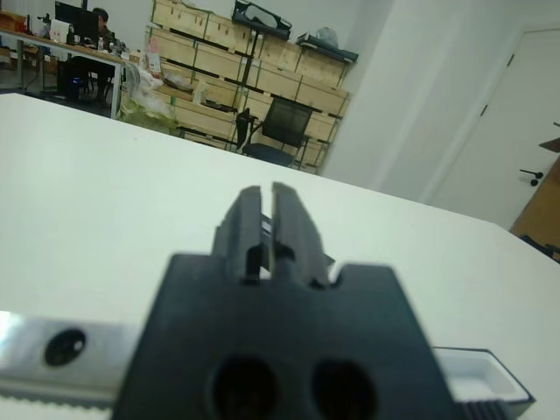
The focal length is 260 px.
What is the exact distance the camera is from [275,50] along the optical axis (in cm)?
274.8

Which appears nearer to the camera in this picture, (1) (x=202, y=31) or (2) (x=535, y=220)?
(2) (x=535, y=220)

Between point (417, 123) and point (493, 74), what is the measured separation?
0.78 m

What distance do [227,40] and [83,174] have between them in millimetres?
2864

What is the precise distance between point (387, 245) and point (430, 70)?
2858mm

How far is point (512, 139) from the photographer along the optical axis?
7.098 feet

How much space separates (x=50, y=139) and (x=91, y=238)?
28.3cm

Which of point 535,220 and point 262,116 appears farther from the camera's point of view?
point 262,116

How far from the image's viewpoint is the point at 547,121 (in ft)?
6.27

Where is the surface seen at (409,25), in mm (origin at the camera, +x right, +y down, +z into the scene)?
(1342, -1712, 2354)

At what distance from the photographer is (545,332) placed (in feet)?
1.04

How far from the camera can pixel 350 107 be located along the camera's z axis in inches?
105.59

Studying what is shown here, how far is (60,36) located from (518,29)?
4.43m

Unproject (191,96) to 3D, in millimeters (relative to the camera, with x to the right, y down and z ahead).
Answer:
(-746, -1165, 2629)

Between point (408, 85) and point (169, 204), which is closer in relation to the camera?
point (169, 204)

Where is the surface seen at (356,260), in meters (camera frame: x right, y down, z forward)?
(0.123, 0.066, 0.345)

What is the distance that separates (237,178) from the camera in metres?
0.50

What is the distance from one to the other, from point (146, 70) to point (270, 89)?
1251mm

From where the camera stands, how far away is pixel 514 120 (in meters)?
2.18

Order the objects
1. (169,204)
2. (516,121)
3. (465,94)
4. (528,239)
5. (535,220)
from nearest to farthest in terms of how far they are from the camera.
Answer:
(169,204) → (528,239) → (535,220) → (516,121) → (465,94)

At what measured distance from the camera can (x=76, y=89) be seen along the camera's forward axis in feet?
11.41

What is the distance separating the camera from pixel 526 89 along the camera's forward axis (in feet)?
6.96

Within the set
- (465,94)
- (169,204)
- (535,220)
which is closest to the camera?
(169,204)
